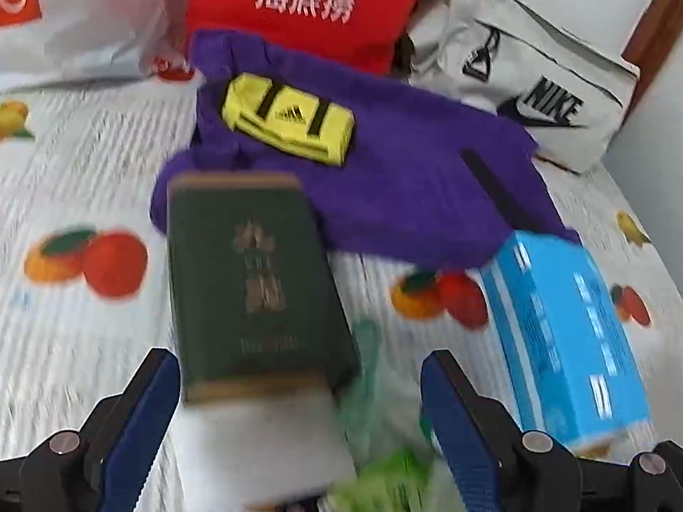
- What sign is the grey Nike bag at <525, 75>'s horizontal offset from centre if leftward counts as positive, positive or negative?
- Negative
- Which of the image's two halves, right or left, should you print if you want the blue tissue pack in the print?
- Right
